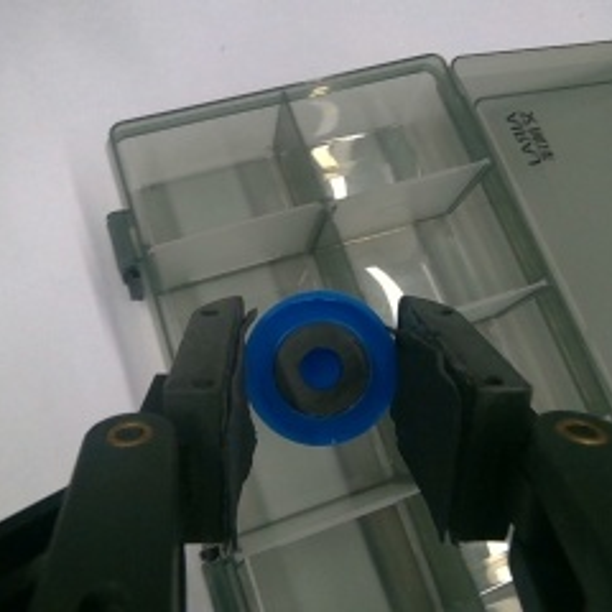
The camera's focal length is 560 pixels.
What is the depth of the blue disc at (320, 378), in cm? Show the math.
Actual span ≈ 2.4 cm
Endpoints: (320, 291), (320, 444)
Span in pixels = 444 - 291 = 153 px
Depth = focal length · actual span / span in pixels = 560 · 2.4 / 153 = 8.8 cm
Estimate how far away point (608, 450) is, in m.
0.063
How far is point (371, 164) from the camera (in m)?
0.243
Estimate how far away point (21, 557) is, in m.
0.060
